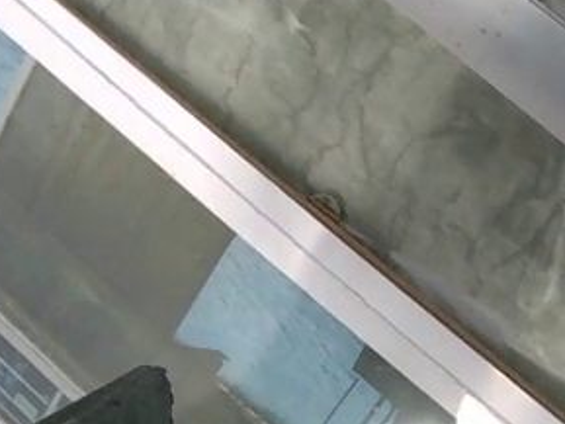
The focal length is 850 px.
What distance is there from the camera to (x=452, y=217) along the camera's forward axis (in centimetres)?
17.0

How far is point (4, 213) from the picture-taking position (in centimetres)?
22.1

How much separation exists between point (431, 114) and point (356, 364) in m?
0.055

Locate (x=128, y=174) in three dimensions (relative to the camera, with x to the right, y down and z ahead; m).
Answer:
(-0.034, -0.008, 0.203)

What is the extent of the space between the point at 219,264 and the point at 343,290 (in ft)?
0.099

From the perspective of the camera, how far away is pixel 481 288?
0.168 metres

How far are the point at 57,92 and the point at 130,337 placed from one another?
59 mm

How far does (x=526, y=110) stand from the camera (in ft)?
0.533

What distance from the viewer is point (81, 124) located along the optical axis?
0.682ft

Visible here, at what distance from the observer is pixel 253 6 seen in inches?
7.35

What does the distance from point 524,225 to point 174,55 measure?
0.087m

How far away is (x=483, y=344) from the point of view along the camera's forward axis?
0.556 ft

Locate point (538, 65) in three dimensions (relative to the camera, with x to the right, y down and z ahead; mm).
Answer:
(51, -29, 167)

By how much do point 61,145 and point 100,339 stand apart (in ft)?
0.153

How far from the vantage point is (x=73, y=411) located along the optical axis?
124 millimetres

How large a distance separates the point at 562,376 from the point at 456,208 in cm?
4.0

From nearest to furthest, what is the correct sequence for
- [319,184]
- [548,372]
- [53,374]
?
[548,372], [319,184], [53,374]

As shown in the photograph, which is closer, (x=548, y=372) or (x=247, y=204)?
(x=548, y=372)

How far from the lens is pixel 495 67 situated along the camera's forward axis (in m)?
0.168

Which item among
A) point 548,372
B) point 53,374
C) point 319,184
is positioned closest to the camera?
point 548,372

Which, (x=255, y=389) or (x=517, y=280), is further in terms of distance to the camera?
(x=255, y=389)

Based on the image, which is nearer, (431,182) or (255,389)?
(431,182)

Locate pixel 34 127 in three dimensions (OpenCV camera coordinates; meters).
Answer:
(-0.058, -0.019, 0.214)
